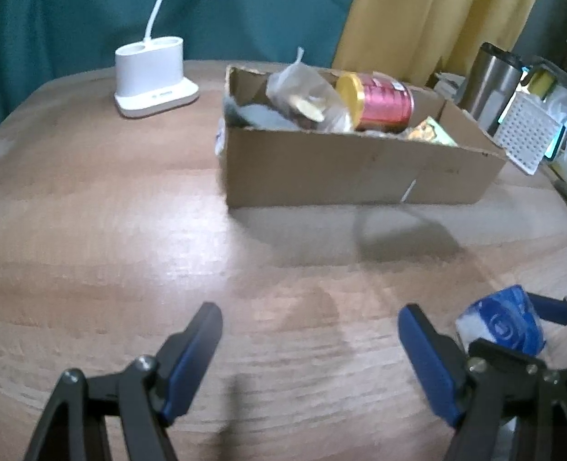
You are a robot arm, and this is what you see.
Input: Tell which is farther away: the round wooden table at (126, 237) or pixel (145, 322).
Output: the round wooden table at (126, 237)
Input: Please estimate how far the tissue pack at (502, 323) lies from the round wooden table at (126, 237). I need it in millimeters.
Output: ~260 millimeters
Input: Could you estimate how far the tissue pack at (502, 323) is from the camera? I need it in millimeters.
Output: ~134 millimeters
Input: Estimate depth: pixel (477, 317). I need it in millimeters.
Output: ~142 millimeters
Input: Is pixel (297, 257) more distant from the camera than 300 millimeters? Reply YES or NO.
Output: NO
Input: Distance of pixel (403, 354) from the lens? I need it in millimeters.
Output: ~145 millimeters
